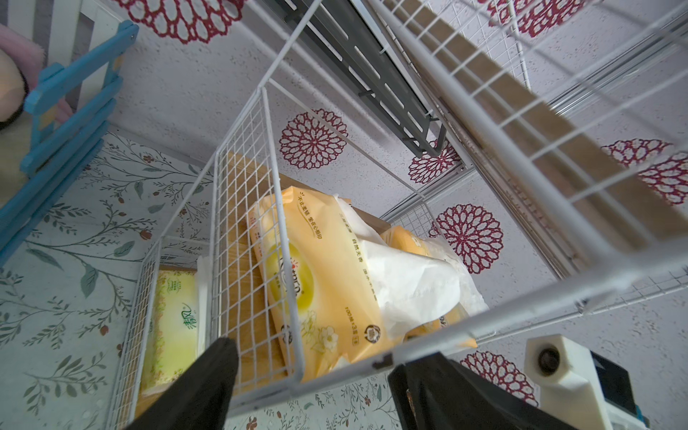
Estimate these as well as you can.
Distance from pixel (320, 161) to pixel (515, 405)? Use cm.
roughly 60.2 cm
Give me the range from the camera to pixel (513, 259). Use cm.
roughly 65.9 cm
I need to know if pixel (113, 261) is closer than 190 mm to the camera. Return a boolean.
false
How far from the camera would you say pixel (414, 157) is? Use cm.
roughly 71.9 cm
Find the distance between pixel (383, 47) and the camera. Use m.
roughly 0.404 m
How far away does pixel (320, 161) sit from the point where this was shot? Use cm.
roughly 64.6 cm
